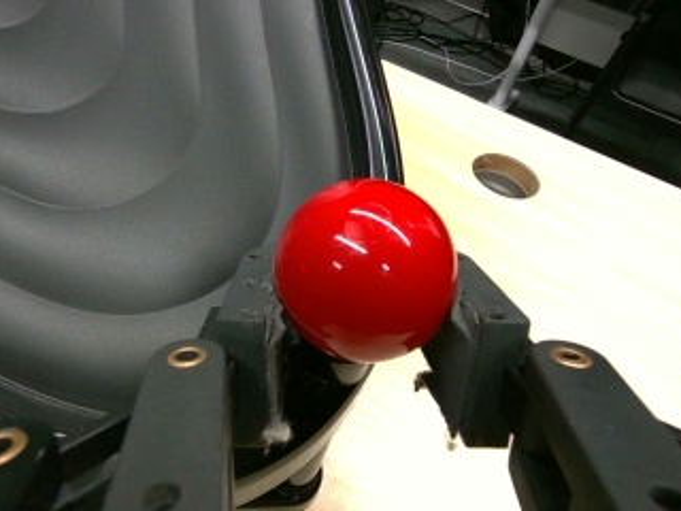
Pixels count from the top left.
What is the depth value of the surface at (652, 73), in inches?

38.4 in

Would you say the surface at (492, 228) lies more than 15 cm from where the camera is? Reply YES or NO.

YES

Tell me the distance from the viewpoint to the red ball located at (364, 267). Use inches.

3.1 in

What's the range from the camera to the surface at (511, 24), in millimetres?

1790 mm

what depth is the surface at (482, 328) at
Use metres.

0.078 m

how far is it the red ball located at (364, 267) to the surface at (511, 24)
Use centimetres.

203.0 cm

